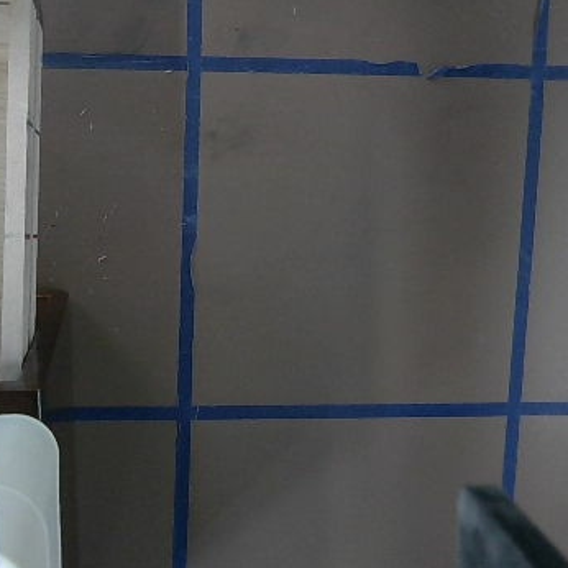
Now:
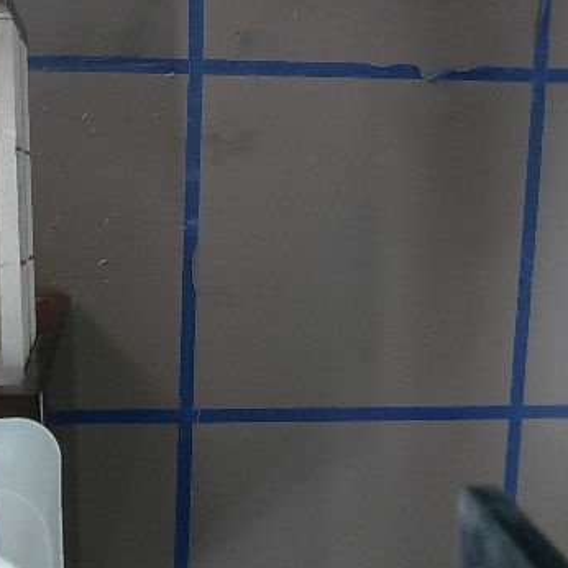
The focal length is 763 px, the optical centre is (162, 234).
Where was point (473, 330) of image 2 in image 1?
[469, 326]
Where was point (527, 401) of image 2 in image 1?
[526, 398]
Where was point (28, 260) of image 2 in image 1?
[33, 237]
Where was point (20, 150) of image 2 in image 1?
[31, 126]
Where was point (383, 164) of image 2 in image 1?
[383, 158]
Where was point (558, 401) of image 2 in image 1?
[551, 398]
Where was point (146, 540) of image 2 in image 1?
[140, 527]
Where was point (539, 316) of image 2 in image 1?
[534, 313]
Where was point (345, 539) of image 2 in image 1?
[337, 531]
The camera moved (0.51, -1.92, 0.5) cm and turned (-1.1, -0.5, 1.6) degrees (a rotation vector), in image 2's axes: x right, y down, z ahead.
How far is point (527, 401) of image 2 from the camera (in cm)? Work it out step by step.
Match in image 1: (526, 398)
Lens distortion: small
Corrected for the turn = (526, 398) rotated by (1.1, 0.5, -1.6) degrees = (537, 373)
Parallax in y = 373 - 401 = -28 px
Pixels from centre = 373 - 234 = 139 px
Depth = (focal length * move down - pixels from centre * move ahead) / parallax = (763 * (-1.92) - 139 * 0.5) / (-28) = (-1464.96 - 69.5) / (-28) = -1534.46 / (-28) = 54.8 cm
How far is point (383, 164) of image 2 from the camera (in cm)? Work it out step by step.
Match in image 1: (383, 158)
Lens distortion: small
Corrected for the turn = (383, 158) rotated by (1.1, 0.5, -1.6) degrees = (388, 137)
Parallax in y = 137 - 164 = -27 px
Pixels from centre = 137 - 234 = -97 px
Depth = (focal length * move down - pixels from centre * move ahead) / parallax = (763 * (-1.92) - (-97) * 0.5) / (-27) = (-1464.96 - (-48.5)) / (-27) = -1416.46 / (-27) = 52.5 cm
